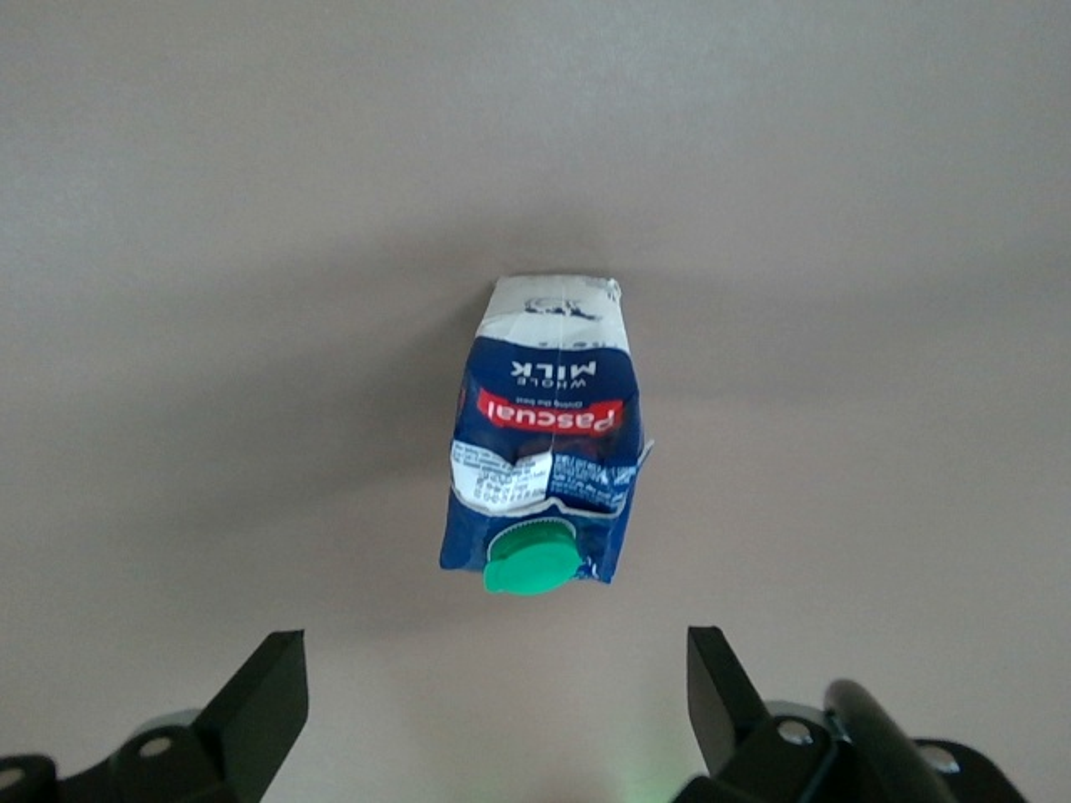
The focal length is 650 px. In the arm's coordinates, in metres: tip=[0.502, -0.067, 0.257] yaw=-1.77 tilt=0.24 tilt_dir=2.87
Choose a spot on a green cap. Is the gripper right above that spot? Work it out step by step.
Green cap: at (532, 559)
Where the gripper would land: (508, 521)
Gap right in the image ≈ 0.008 m
Gap up in the image ≈ -0.018 m
Image right, in the arm's axes = (cos(yaw), sin(yaw)) = (cos(-1.77), sin(-1.77)) = (-0.198, -0.980)
Image up, in the arm's axes = (-sin(yaw), cos(yaw)) = (0.980, -0.198)
Move = gap right × image right + gap up × image up = 0.008 × (-0.198, -0.980) + (-0.018) × (0.980, -0.198) = (-0.019, -0.004) m
New position = tip + move = (0.502, -0.067) + (-0.019, -0.004) = (0.483, -0.071) m
Length of the move = √((-0.019)² + (-0.004)²) = 0.019 m
Lined up (within 0.02 m)? 0.019 < 0.02, so yes
